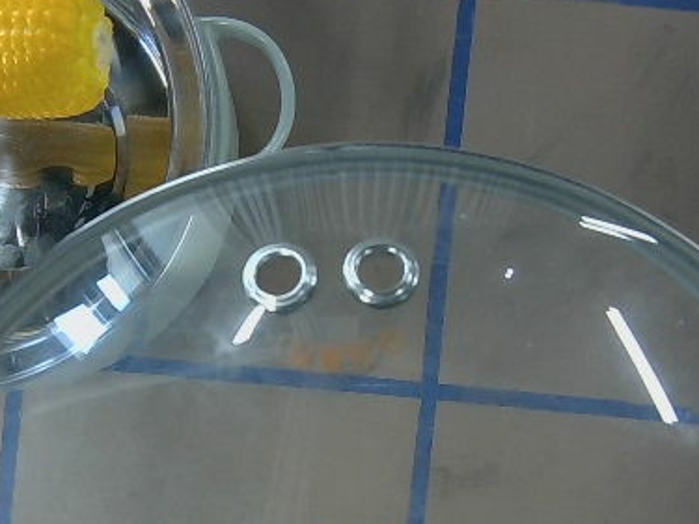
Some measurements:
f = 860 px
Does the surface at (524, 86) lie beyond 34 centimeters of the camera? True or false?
True.
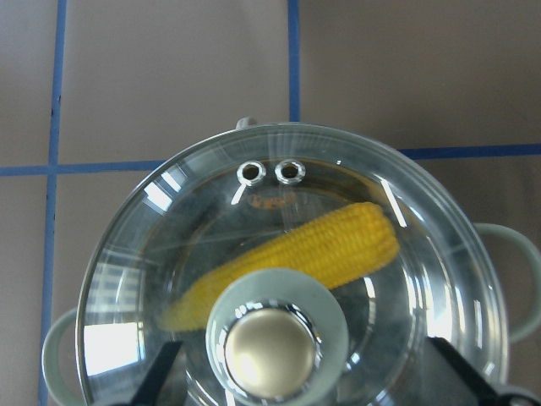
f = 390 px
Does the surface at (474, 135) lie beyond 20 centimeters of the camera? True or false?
True.
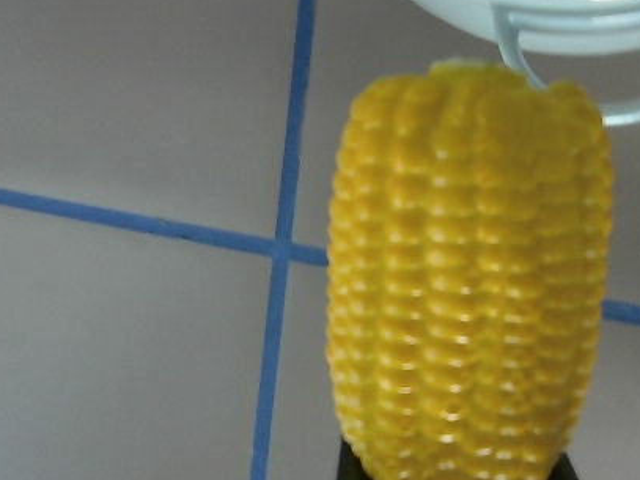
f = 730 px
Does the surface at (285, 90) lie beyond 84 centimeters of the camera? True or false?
False.
